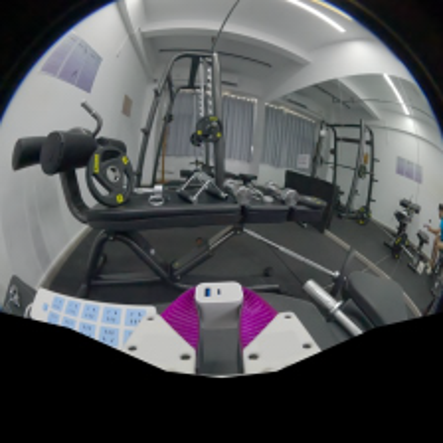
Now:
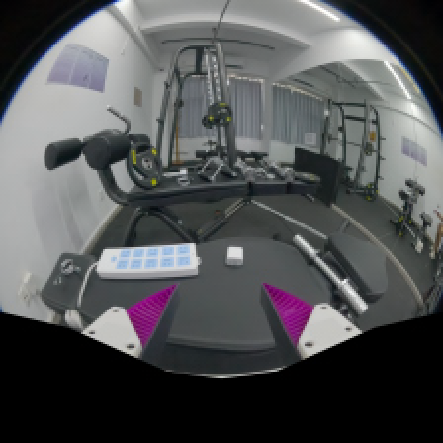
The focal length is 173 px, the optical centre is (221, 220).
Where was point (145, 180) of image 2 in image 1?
[109, 196]
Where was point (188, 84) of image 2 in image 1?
[180, 98]
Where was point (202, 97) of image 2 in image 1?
[193, 114]
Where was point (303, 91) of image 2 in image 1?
[296, 113]
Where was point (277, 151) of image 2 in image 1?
[266, 174]
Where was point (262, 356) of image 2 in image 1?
out of view
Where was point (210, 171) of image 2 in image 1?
[193, 189]
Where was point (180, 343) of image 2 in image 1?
out of view
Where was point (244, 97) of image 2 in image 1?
[235, 117]
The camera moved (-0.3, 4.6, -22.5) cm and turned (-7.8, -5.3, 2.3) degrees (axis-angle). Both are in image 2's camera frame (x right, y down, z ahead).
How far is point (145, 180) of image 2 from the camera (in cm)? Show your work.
In image 1: (109, 196)
Lens distortion: too large to triangulate
Depth ≈ 79.8 cm
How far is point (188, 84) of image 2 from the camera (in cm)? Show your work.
In image 1: (180, 98)
Lens distortion: too large to triangulate
Depth ≈ 324.6 cm
